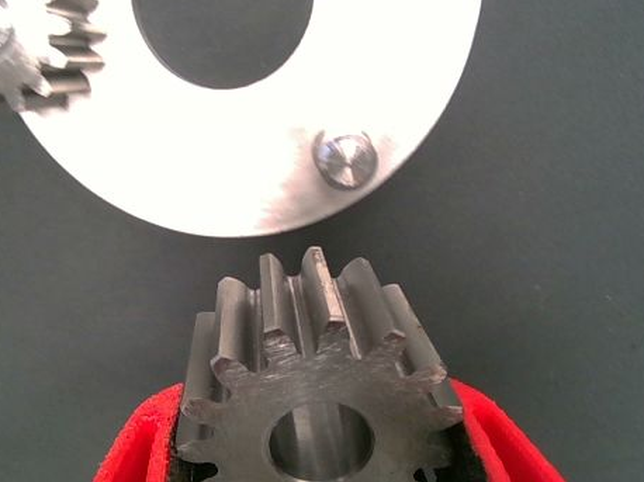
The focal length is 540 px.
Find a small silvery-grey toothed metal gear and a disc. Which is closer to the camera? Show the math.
Small silvery-grey toothed metal gear: at (318, 399), depth ≈ 7.6 cm
Disc: at (201, 160), depth ≈ 15.8 cm
Comparison: 7.6 < 15.8
Closer to the camera: small silvery-grey toothed metal gear
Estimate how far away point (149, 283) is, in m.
0.180
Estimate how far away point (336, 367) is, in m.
0.073
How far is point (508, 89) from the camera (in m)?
0.152
